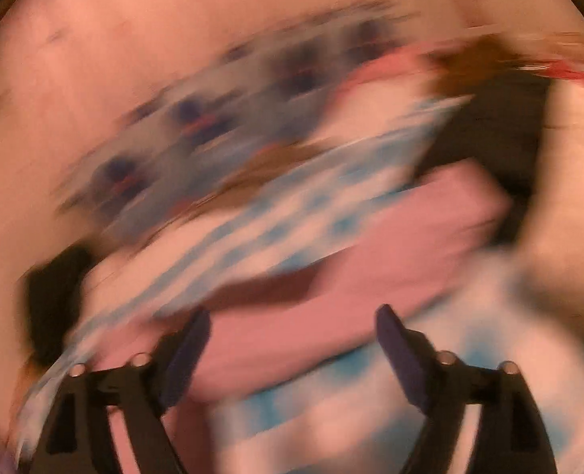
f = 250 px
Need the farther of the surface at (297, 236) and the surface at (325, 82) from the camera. surface at (325, 82)
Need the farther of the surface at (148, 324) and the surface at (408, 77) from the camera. surface at (408, 77)
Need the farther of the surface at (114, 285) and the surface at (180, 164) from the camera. surface at (180, 164)
